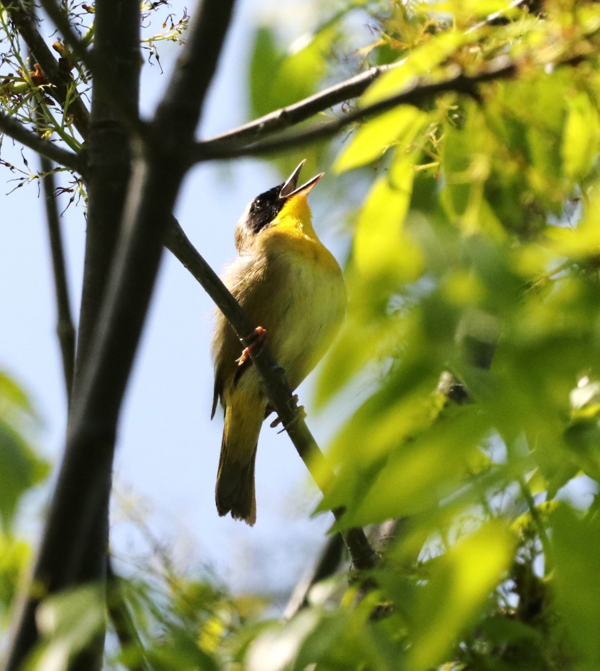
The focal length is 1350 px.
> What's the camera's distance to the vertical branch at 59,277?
Close to 0.412 meters.
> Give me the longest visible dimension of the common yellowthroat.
I'd say 0.141 meters.
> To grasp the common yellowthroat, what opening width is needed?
0.046 meters wide.
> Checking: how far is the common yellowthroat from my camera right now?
Depth: 0.513 meters.
